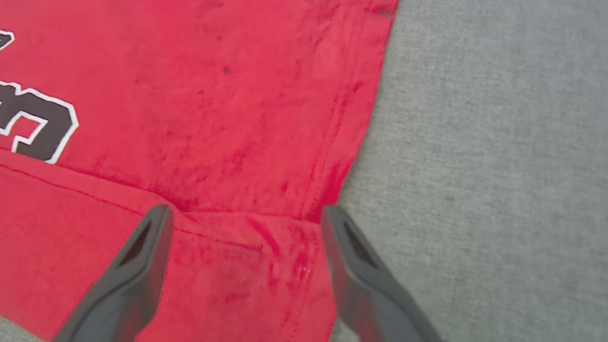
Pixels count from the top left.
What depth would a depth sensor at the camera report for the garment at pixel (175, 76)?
192 millimetres
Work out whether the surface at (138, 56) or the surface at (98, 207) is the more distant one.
The surface at (138, 56)
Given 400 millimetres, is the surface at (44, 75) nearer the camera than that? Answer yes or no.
Yes
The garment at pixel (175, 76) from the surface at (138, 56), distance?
27 millimetres
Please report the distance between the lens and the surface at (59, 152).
175 millimetres
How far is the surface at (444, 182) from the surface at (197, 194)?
107 millimetres
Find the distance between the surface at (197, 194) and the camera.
165 millimetres
